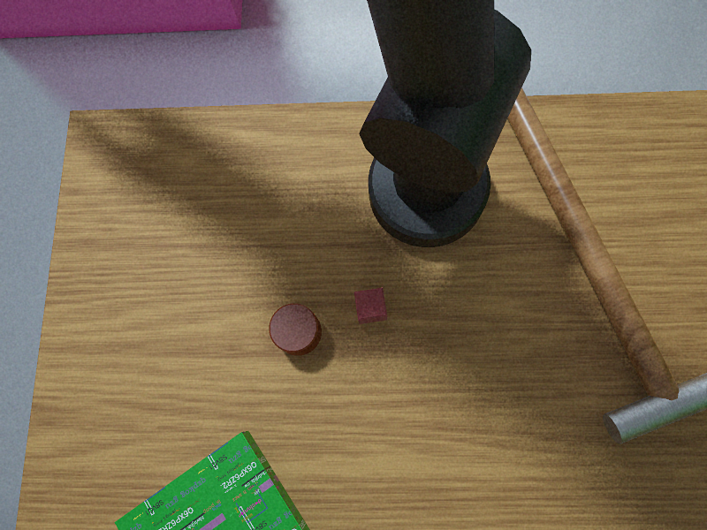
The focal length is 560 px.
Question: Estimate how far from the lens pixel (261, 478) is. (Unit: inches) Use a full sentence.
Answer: The distance from the camera to pixel (261, 478) is 18.6 inches.

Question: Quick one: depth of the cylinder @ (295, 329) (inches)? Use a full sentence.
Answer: Relative to the camera, the cylinder @ (295, 329) sits at a depth of 19.5 inches.

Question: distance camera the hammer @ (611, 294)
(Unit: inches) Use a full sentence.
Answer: The camera is separated from the hammer @ (611, 294) by 19.6 inches.

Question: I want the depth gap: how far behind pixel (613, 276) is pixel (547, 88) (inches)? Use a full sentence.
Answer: The depth gap between pixel (613, 276) and the farther pixel (547, 88) is 33.8 inches.

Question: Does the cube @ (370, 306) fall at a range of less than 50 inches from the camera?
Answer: yes

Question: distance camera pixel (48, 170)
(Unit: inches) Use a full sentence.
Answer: The camera is separated from pixel (48, 170) by 54.1 inches.

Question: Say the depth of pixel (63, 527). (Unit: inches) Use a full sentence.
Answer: The estimated depth of pixel (63, 527) from the camera is 19.6 inches.

